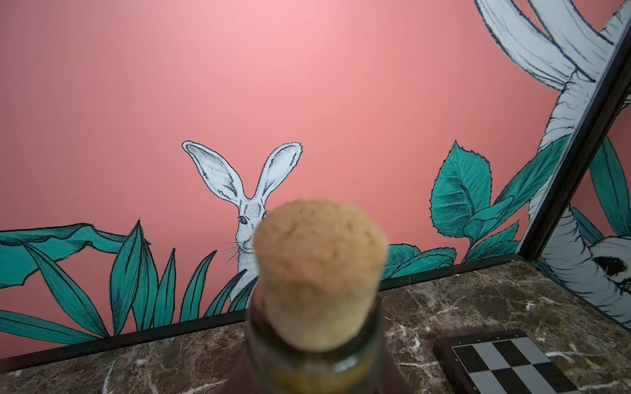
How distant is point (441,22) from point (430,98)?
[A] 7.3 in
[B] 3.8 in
[B] 3.8 in
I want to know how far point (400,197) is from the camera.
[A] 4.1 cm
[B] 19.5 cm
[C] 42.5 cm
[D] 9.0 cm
[C] 42.5 cm
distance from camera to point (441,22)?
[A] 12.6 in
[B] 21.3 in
[A] 12.6 in
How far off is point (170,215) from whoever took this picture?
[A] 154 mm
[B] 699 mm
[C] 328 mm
[C] 328 mm
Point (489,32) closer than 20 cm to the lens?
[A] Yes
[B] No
[B] No
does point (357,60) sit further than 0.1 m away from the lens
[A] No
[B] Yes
[B] Yes
